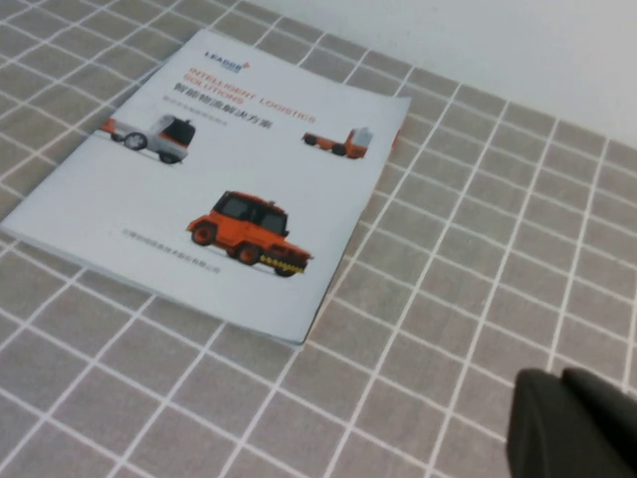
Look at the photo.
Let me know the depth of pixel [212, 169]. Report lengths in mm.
I'd estimate 468 mm.

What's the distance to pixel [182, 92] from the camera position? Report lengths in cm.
About 52.1 cm from the camera.

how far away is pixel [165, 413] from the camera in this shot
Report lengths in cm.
Estimated at 34.0 cm.

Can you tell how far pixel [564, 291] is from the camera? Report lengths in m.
Depth: 0.446 m.

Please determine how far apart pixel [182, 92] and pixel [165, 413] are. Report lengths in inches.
Straight line: 11.5 in.

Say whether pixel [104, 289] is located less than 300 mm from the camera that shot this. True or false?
False.

